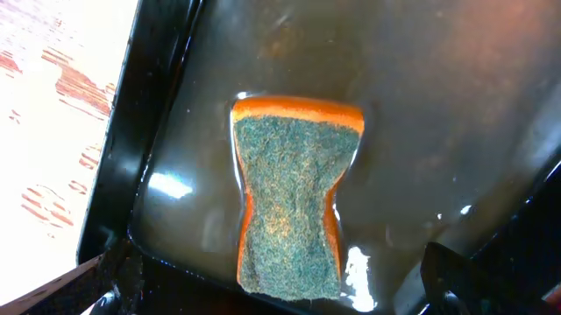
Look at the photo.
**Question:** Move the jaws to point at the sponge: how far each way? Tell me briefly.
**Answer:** That's 0.7 centimeters right and 3.0 centimeters up.

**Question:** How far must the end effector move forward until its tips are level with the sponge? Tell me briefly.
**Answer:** 3.7 centimeters forward.

